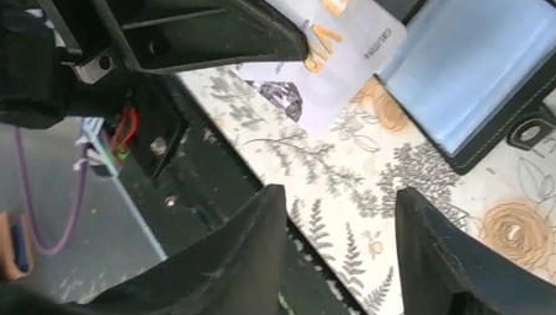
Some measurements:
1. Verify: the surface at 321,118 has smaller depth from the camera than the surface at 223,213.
yes
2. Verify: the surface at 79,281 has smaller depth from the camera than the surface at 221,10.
no
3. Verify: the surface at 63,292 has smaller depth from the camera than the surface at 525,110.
no
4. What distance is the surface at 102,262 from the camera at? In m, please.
0.558 m
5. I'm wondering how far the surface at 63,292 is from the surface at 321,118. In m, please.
0.478 m
